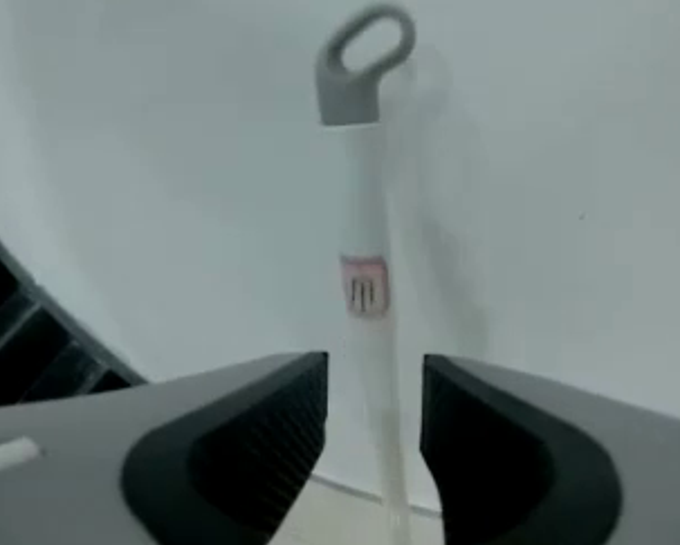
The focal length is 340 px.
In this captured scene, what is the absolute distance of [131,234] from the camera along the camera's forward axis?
0.286 m

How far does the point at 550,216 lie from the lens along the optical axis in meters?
0.138

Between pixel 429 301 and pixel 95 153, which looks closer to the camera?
pixel 429 301

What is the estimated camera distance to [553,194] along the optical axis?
0.133 metres

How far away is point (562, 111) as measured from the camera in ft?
0.373

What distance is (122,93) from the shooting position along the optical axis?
217 millimetres

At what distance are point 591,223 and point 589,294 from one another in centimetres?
4.0

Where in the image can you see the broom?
(366, 202)

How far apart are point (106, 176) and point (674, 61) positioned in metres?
0.397

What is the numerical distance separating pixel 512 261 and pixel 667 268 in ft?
0.267

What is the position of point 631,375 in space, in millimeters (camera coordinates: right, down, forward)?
(166, 70, 159)

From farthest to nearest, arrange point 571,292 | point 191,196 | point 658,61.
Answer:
point 191,196, point 571,292, point 658,61

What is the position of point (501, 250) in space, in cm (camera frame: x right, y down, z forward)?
(7.9, -0.9, 15.6)

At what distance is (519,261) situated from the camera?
155 millimetres

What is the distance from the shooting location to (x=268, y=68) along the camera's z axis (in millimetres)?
161

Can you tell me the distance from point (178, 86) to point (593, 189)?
0.248 m

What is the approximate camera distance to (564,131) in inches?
4.62

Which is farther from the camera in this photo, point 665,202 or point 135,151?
point 135,151
